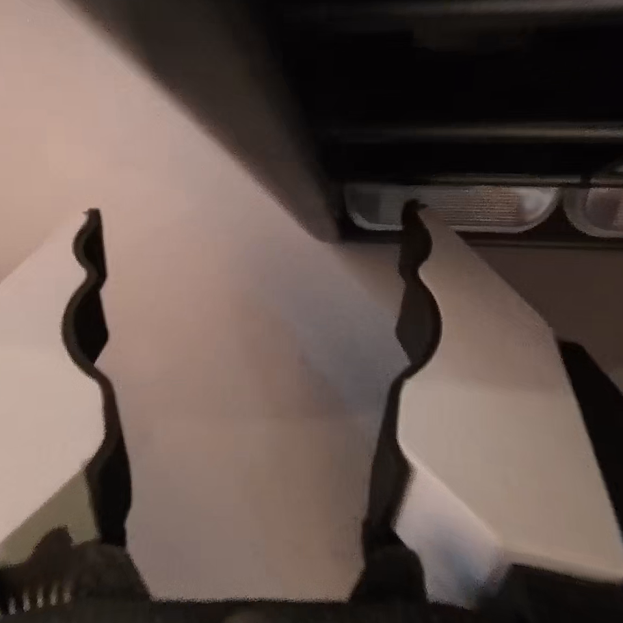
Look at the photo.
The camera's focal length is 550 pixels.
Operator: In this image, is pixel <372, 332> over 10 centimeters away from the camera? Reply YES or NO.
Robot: YES
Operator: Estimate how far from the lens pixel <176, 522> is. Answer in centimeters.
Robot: 22.1 centimeters
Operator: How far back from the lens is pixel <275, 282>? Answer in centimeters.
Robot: 21.2 centimeters
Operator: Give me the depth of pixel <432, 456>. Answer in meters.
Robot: 0.075 meters
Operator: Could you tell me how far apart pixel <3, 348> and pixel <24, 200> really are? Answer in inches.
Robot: 6.3 inches
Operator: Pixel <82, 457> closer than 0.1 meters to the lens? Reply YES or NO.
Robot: YES
